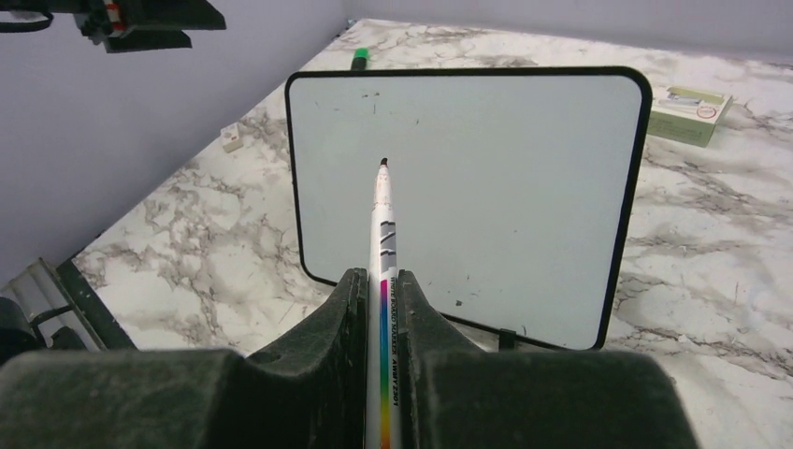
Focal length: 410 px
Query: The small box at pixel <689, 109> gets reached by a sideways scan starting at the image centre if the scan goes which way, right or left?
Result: right
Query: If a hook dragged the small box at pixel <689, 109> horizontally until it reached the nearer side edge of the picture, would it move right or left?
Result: right
